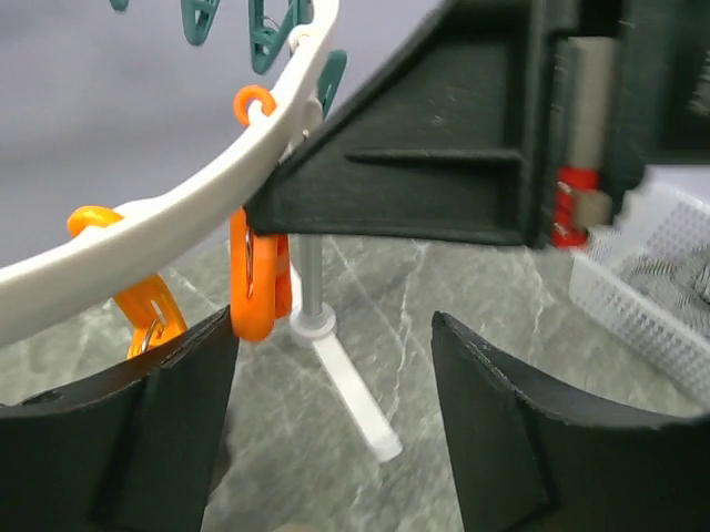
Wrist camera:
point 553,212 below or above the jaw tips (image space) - above
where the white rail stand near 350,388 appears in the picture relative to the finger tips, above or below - below
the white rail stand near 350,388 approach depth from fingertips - 126 mm
